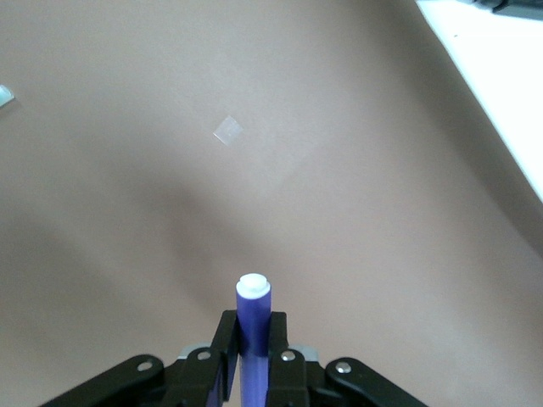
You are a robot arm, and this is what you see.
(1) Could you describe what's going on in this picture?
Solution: A black gripper at the bottom of the view holds a purple, pen-like cylinder with a white end. Behind it is a mostly bare, beige-grey surface with soft shadows and a small pale square on it. A very bright white area fills the upper right corner, with something dark at its top edge.
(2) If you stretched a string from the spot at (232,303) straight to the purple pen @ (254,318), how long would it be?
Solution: The spot at (232,303) and the purple pen @ (254,318) sit about 319 mm from each other.
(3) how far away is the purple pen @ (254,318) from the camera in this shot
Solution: Judging by eye, the purple pen @ (254,318) is 142 mm from the camera.
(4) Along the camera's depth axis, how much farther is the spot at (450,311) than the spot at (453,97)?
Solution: The difference in camera distance, the spot at (450,311) minus the spot at (453,97), is 66 mm.
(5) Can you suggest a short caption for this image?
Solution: Robot gripper holding a purple, pen-like cylinder
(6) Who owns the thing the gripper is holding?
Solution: The photo can't tell me that.
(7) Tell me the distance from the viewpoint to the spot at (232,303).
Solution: From the lens, the spot at (232,303) is about 446 mm away.
